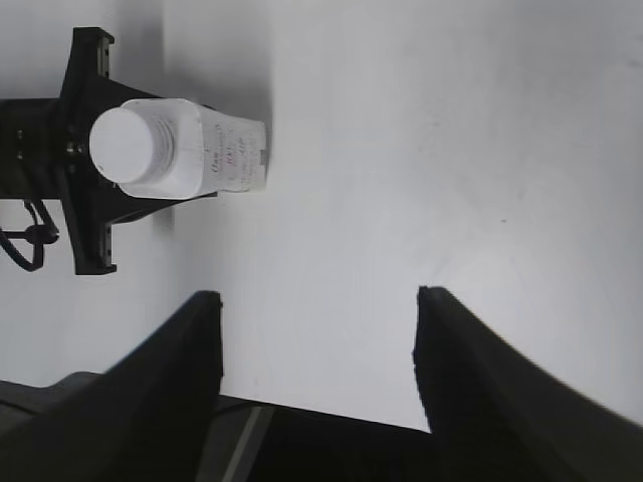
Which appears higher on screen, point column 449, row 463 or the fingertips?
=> The fingertips.
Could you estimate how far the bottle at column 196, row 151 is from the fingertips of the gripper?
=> ~19.6 cm.
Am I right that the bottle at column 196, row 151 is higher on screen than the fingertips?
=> Yes.
